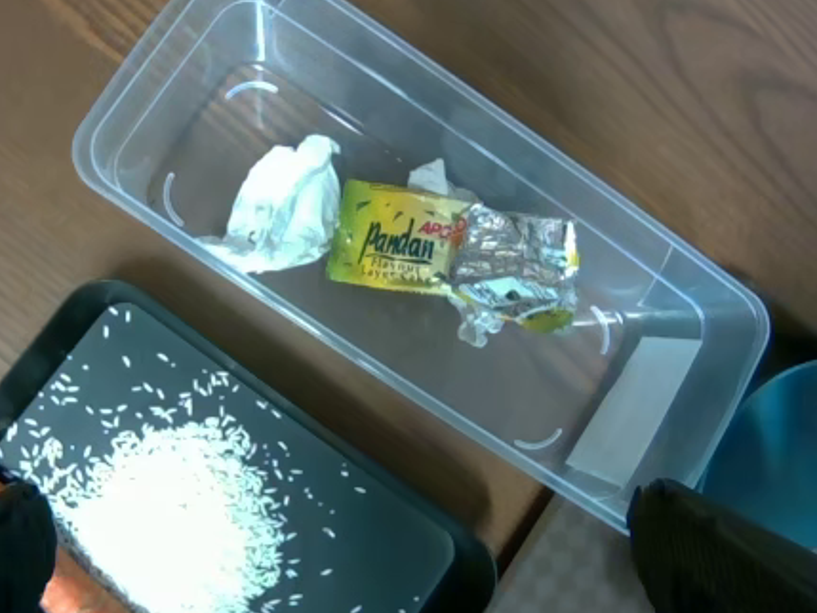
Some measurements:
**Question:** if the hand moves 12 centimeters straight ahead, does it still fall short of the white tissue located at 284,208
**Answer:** yep

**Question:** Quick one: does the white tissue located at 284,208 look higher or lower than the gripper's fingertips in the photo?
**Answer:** In the photo, the white tissue located at 284,208 appears higher than the gripper's fingertips.

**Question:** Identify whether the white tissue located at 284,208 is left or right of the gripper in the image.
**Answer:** It's left for the white tissue located at 284,208.

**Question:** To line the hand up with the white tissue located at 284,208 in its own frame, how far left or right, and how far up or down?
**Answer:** The gripper should go 2.8 centimeters to the left and 3.0 centimeters down.

